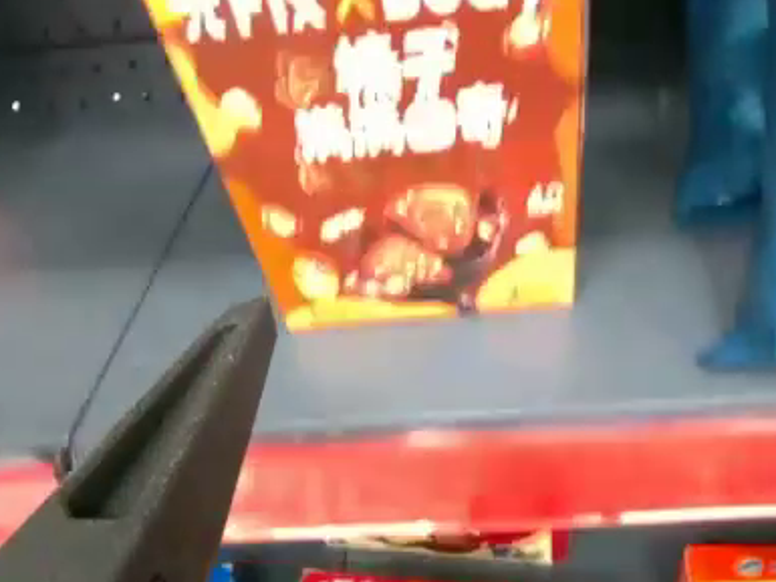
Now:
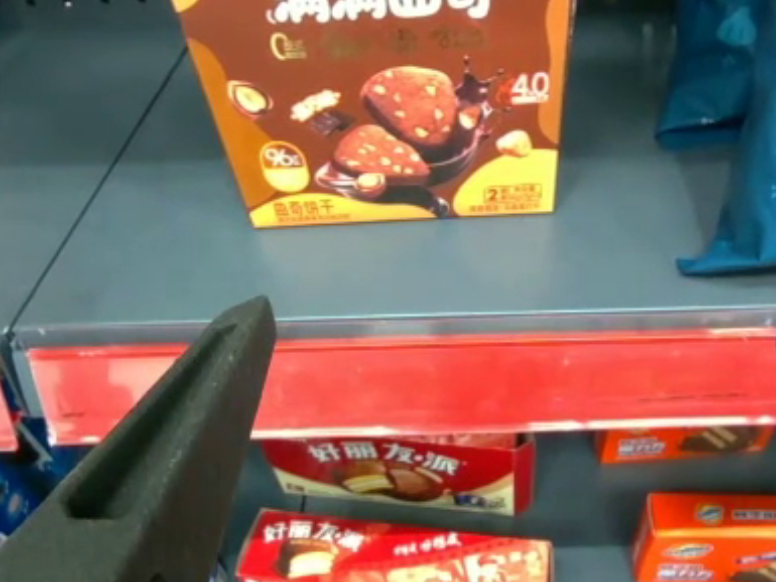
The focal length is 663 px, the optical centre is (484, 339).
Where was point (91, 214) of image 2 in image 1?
[140, 319]
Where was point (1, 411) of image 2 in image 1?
hidden
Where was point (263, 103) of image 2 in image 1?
[293, 222]
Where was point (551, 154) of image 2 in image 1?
[568, 251]
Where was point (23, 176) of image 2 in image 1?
[77, 281]
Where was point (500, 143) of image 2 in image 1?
[519, 245]
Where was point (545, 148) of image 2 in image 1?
[562, 246]
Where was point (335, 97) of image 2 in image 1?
[361, 213]
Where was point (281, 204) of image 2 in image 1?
[312, 309]
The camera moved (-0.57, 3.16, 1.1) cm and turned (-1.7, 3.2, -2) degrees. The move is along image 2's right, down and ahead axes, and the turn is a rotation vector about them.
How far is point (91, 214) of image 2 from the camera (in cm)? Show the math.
Match in image 1: (140, 319)
Lens distortion: small
Corrected for the turn = (140, 319) rotated by (1.7, -3.2, 2) degrees = (92, 285)
Disparity in y = 285 − 214 = 71 px
Pixels from centre = 285 − 339 = -54 px
Depth = (focal length × move down − pixels from centre × move ahead) ÷ disparity = (663 × 3.16 − (-54) × 1.1) ÷ 71 = (2095.08 − (-59.4)) ÷ 71 = 2154.48 ÷ 71 = 30.3 cm
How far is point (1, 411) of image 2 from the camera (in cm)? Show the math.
Match in image 1: hidden, so can't triangulate
Depth ≈ 25.7 cm
